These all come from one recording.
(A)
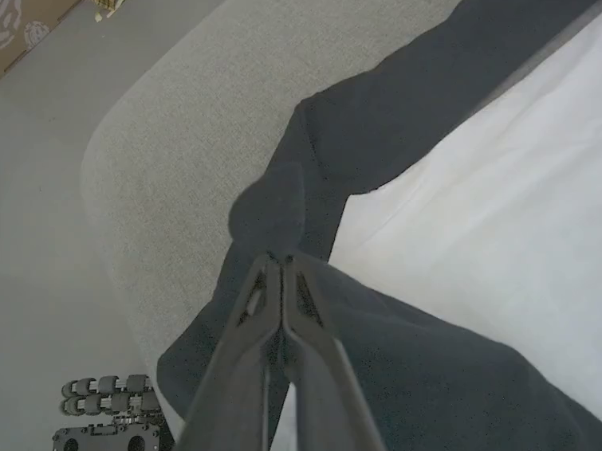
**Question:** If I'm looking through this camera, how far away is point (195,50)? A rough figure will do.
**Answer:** about 33cm

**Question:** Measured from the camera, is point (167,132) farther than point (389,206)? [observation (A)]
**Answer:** yes

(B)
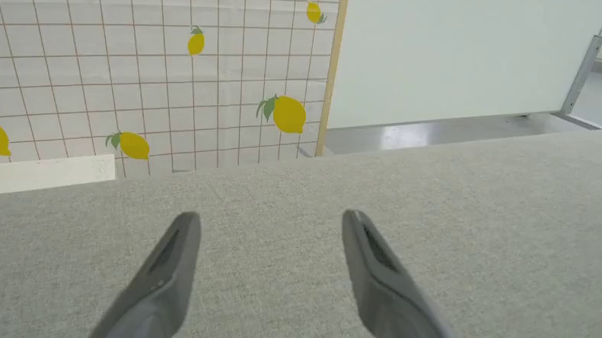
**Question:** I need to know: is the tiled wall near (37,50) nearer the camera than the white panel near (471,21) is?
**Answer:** yes

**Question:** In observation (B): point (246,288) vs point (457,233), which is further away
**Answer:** point (457,233)

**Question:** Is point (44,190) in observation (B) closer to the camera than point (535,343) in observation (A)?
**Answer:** no

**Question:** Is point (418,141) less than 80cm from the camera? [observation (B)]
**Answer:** no

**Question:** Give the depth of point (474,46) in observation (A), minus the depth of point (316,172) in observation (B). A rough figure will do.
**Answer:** -6cm

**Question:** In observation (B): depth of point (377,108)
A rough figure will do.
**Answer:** about 117cm

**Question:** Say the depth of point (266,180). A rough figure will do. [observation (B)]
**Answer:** about 28cm

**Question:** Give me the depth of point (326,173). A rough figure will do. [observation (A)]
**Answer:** about 23cm

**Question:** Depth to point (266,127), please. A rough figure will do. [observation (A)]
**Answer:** about 26cm

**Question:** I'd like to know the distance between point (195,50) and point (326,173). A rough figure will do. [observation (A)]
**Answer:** about 19cm

